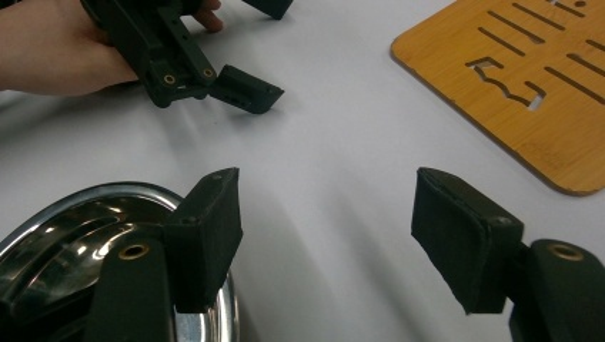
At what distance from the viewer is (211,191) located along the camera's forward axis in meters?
0.083

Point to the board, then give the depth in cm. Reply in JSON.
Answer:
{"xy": [520, 86], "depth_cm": 17.2}

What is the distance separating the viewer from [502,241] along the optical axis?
0.067m

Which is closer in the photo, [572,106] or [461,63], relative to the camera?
[572,106]

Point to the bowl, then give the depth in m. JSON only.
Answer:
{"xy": [64, 228], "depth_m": 0.160}

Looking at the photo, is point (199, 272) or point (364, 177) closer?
point (199, 272)

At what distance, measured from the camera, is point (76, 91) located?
0.214m

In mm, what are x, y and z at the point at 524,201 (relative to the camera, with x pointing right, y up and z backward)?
(106, -15, -147)

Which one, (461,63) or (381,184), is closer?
(381,184)

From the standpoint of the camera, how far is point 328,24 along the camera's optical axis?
234 millimetres

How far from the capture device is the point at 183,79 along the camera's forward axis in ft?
0.551

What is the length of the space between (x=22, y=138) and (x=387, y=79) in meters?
0.296

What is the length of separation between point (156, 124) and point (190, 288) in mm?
188

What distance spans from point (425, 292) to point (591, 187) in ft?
0.295

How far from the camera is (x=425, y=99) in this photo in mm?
184

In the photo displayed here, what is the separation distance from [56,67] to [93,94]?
65 millimetres

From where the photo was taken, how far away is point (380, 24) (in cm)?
22.2

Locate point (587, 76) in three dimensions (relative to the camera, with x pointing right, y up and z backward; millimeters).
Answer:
(153, 51, -166)

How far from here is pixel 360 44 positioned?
0.217m
